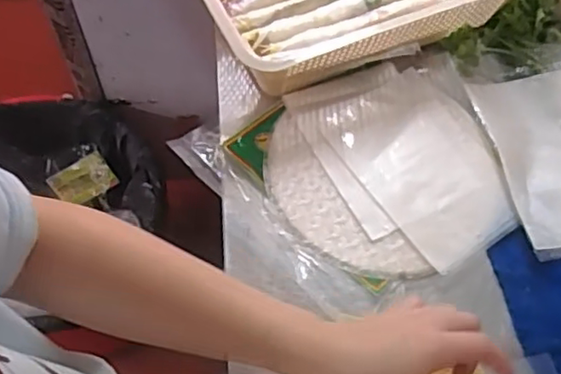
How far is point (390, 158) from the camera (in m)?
0.567
